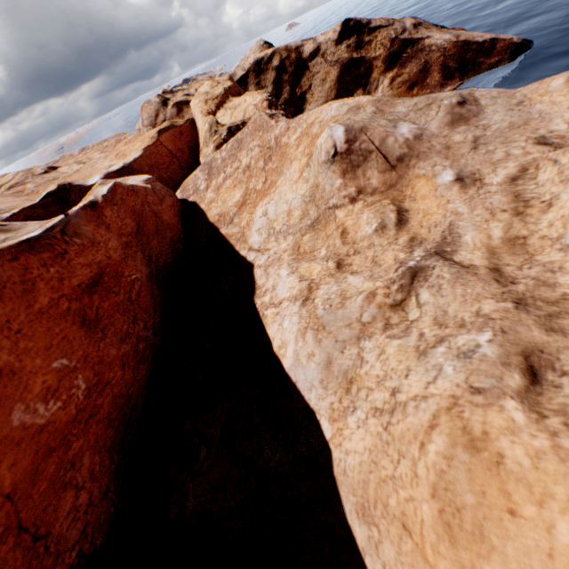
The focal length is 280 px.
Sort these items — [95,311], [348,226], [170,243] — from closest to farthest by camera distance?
[95,311] → [348,226] → [170,243]

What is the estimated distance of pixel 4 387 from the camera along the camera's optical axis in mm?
6688

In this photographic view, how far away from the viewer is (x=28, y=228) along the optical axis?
1988 centimetres

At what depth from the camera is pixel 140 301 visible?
13555 mm

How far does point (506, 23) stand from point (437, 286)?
197ft

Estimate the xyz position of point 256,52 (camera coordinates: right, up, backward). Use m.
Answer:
(-4.10, 33.94, -41.69)

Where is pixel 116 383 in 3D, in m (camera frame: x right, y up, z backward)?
(-6.06, -3.57, -10.23)

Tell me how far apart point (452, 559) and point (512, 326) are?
17.7ft

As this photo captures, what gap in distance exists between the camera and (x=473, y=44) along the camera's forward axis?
3281 cm

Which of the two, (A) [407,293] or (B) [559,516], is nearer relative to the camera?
(B) [559,516]

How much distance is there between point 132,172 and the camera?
88.7ft

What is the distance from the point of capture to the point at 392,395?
7.84 metres

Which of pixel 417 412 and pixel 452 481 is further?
pixel 417 412

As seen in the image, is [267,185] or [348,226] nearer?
[348,226]

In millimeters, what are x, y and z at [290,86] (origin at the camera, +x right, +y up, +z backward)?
(799, 27356, -39344)

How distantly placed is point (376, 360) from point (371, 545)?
14.7ft

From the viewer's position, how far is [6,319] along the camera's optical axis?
7242 mm

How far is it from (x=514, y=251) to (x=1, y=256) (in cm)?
1530

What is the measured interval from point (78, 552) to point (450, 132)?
19.6 metres

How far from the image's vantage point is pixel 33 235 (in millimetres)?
9008

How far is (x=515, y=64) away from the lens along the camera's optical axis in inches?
1259

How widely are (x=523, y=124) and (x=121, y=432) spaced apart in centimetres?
1989

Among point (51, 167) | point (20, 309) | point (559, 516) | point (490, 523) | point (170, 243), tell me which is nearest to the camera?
point (559, 516)
